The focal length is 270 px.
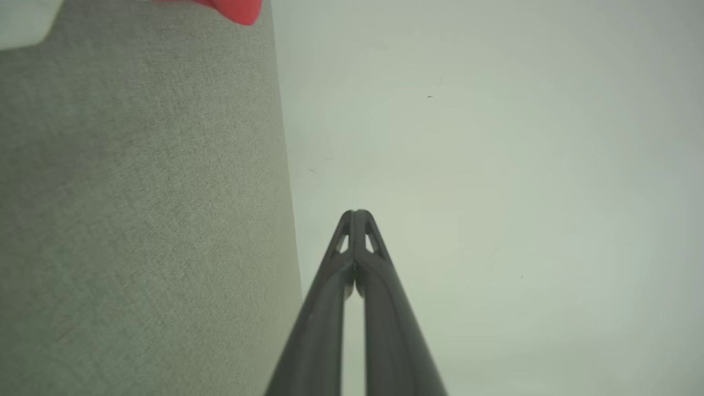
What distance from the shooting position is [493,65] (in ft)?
1.441

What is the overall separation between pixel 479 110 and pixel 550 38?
151 mm

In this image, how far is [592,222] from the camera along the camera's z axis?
0.545 meters

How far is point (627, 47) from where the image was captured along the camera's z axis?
41.3 centimetres

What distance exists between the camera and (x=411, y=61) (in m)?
0.450

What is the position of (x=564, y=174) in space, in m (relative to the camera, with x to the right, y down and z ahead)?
(0.415, -0.030, 0.506)

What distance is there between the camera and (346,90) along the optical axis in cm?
48.1

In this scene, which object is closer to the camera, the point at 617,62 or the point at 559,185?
the point at 617,62

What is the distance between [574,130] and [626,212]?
0.239 m

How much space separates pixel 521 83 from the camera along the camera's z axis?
0.446 metres

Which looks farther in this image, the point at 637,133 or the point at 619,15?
the point at 637,133

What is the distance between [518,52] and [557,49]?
62 mm

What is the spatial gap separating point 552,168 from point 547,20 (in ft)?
0.844

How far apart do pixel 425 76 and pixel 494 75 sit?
0.375 ft

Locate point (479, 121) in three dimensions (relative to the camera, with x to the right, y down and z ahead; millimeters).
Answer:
(233, -124, 477)

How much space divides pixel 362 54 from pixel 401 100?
0.103 meters

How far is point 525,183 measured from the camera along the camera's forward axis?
0.523 meters

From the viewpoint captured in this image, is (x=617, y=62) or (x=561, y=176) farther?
(x=561, y=176)

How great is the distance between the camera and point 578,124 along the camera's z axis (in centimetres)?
46.5

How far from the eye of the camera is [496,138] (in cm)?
48.8

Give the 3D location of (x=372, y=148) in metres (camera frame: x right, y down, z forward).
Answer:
(0.044, -0.082, 0.523)
